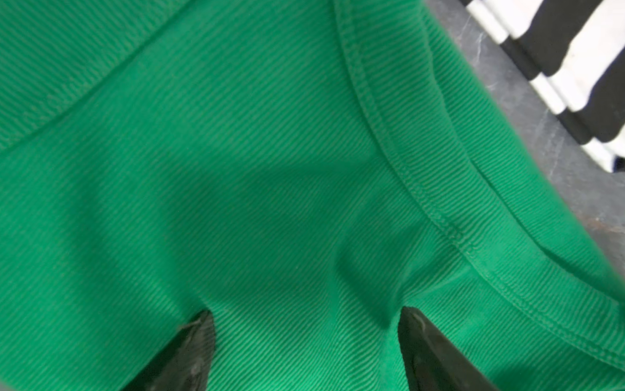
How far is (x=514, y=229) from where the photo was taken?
0.106 metres

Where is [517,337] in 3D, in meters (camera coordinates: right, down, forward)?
(0.089, 0.058, 0.115)

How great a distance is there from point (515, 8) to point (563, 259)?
0.323 ft

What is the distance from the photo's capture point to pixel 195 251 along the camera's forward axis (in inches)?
3.49

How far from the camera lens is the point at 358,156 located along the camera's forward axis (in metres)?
0.093

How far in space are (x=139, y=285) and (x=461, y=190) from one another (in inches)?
4.71

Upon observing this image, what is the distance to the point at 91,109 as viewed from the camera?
0.247 ft

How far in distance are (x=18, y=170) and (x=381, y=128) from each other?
0.115m

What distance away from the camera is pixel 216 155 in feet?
0.275

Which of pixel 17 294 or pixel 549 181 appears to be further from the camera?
pixel 549 181

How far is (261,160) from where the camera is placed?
0.086 m

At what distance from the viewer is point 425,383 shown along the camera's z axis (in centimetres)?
8.7

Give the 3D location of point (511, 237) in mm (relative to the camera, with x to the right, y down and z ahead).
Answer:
(81, 16, 106)

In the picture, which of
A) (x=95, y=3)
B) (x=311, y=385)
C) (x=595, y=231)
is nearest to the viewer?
(x=95, y=3)

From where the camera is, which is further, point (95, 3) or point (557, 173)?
point (557, 173)

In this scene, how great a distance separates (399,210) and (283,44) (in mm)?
69

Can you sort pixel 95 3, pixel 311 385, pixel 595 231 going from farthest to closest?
pixel 595 231, pixel 311 385, pixel 95 3

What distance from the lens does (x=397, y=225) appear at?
0.099 meters

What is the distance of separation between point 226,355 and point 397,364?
67 mm

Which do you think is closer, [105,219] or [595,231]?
[105,219]

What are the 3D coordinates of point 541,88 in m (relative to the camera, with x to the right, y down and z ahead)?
(0.090, -0.040, 0.101)

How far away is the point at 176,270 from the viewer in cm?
8.8
